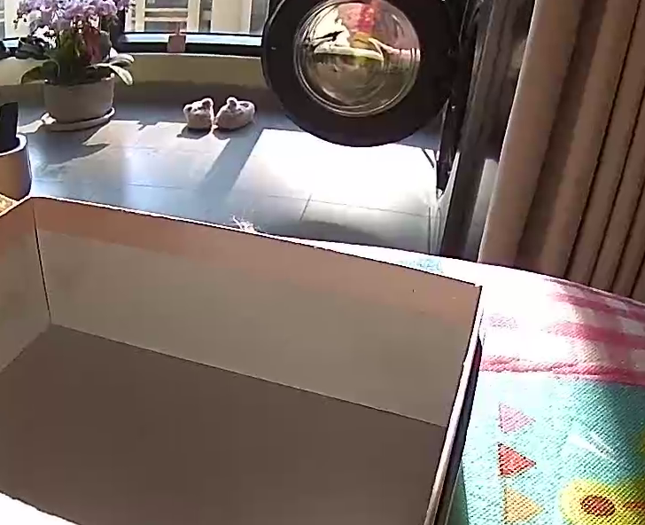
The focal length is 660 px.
> the point at (213, 311) or the point at (156, 457) nearer to camera
the point at (156, 457)
> How far from the camera would you say the point at (468, 168) is?
roughly 118.2 cm
> Is the point at (540, 163) less than 40 cm away from where the picture was taken? Answer yes or no.
no
> Compute the depth difference, the point at (358, 167) minus the point at (256, 361).
roughly 176.7 cm
> Please tell me the depth of the point at (322, 170) as seen from the camera.
roughly 199.5 cm
> dist the point at (322, 170) to the point at (358, 167)?
roughly 11.5 cm
> How far apart, point to point, are the point at (213, 311) and the point at (540, 163)?
roughly 55.7 cm
